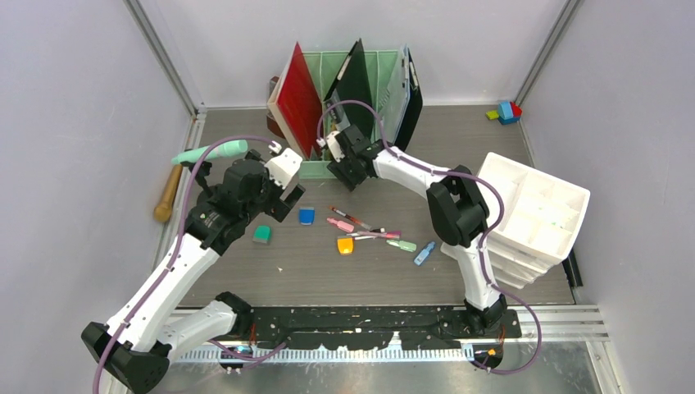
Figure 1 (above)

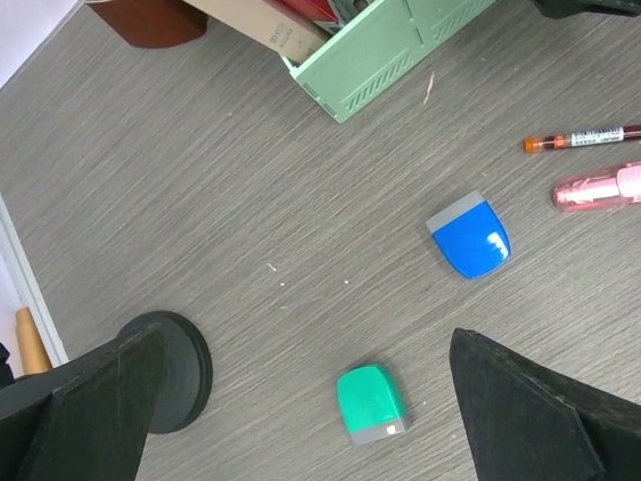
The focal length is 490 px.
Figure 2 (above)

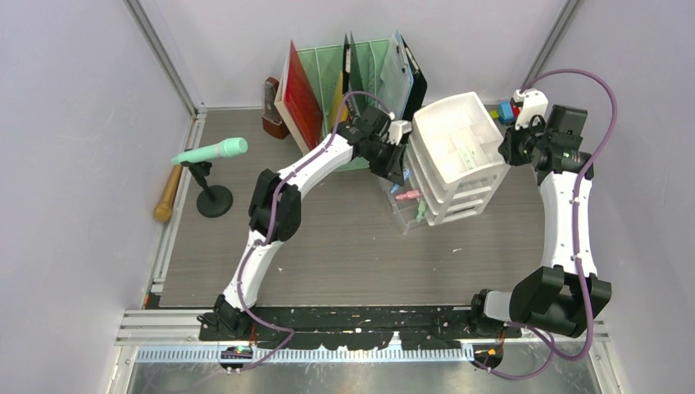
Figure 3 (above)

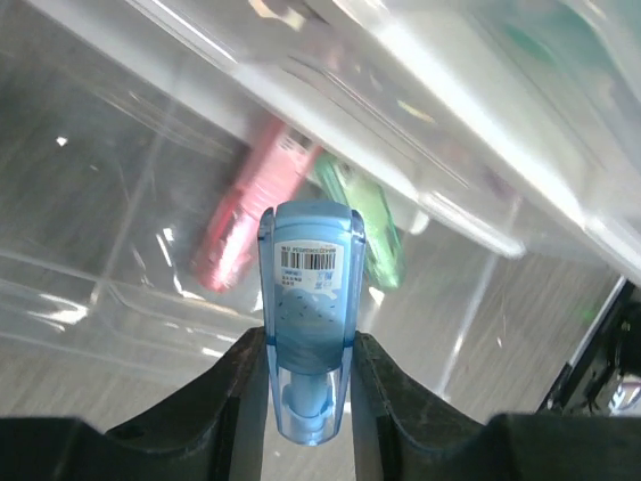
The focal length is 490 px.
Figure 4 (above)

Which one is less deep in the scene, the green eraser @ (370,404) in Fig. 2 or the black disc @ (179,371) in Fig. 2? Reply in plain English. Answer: From the camera's viewpoint, the closer of the green eraser @ (370,404) in Fig. 2 and the black disc @ (179,371) in Fig. 2 is the green eraser.
